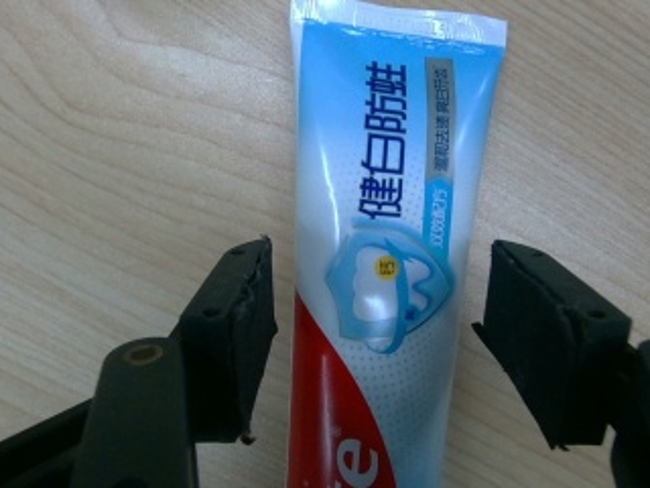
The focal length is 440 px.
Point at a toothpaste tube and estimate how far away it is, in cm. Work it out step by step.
Pixel: (399, 66)
Edge pixels: (298, 243), (469, 244)
Span in pixels = sqrt((469 - 298)^2 + (244 - 243)^2) = 171 px
Actual span ≈ 4.2 cm
Distance from the camera = focal length * actual span / span in pixels = 440 * 4.2 / 171 = 10.8 cm
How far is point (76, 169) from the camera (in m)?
0.126
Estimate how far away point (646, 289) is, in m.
0.127
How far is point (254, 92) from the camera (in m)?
0.125
